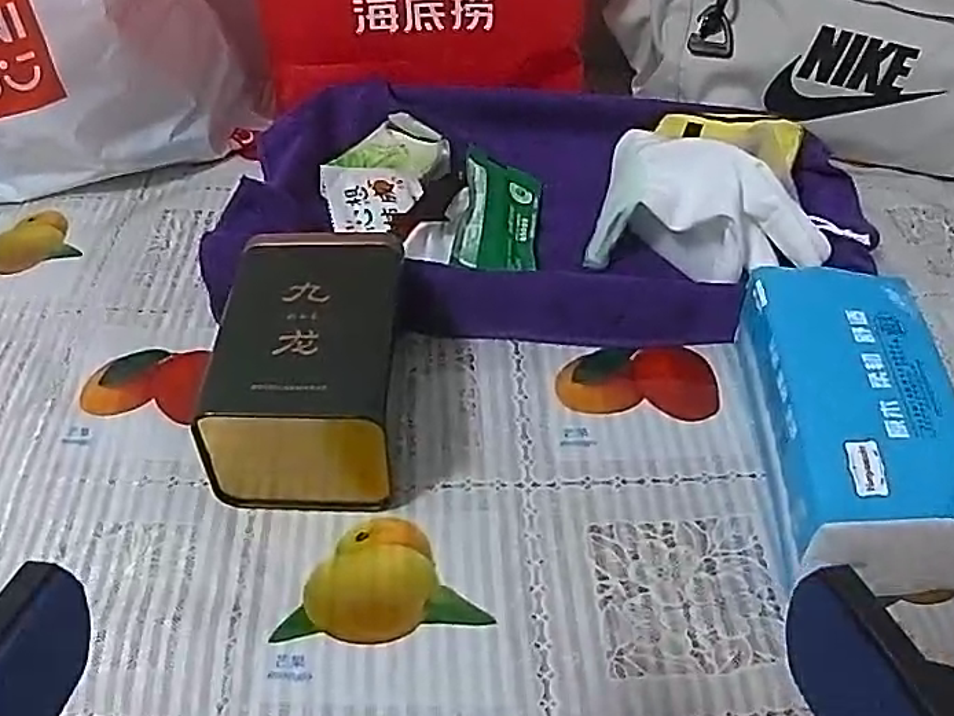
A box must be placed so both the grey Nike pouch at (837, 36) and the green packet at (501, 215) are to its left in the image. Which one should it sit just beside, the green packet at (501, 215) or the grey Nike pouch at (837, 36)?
the grey Nike pouch
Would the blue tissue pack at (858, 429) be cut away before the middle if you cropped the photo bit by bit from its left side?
no
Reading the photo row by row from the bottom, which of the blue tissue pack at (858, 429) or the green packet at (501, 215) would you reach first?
the blue tissue pack
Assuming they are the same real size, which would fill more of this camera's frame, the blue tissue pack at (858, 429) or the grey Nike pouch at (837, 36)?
the blue tissue pack
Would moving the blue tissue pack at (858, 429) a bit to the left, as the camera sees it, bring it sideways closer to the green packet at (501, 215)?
yes
